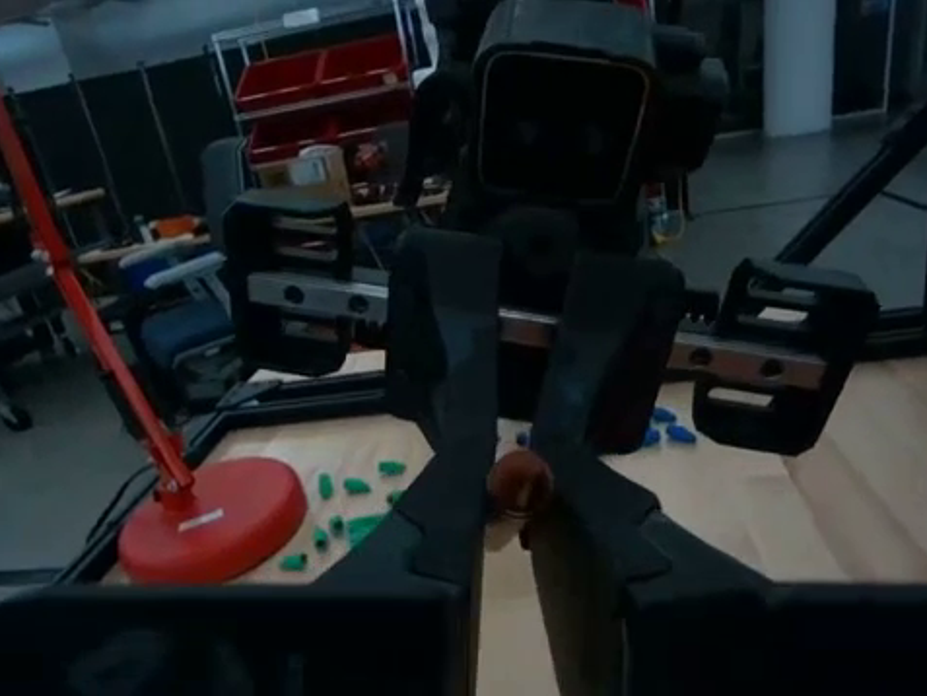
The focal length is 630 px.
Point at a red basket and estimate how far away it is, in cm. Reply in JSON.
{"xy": [280, 80], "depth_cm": 367.8}
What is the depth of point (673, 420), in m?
0.547
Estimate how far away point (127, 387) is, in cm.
49.2
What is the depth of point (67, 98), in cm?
427.6
